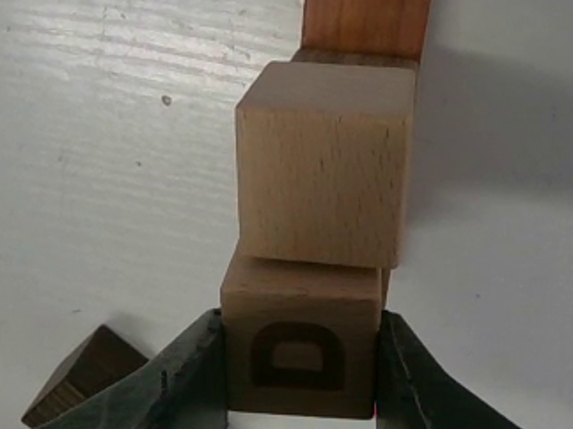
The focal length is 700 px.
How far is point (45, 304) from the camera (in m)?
0.242
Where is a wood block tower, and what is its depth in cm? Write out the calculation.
Position in the image: (323, 121)
Opposite edges: (239, 178), (405, 197)
Size in the image = √((405 − 239)² + (197 − 178)²) = 167 px
Physical size ≈ 3.0 cm
Depth = focal length × physical size / size in the image = 700 × 3.0 / 167 = 12.6 cm
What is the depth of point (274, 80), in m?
0.132
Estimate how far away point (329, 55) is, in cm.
16.8
